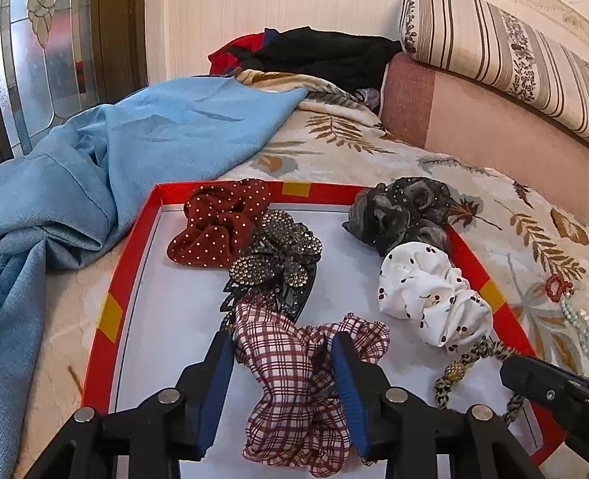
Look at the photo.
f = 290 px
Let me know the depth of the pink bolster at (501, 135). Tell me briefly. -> Depth: 0.486 metres.
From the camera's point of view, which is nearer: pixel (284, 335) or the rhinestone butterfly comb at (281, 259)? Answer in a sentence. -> Pixel (284, 335) is closest.
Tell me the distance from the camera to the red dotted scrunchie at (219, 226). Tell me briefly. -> Somewhere near 0.194 metres.
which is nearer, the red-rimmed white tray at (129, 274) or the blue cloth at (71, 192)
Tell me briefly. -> The red-rimmed white tray, I think.
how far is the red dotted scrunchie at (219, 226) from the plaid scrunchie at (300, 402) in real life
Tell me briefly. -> roughly 0.132 metres
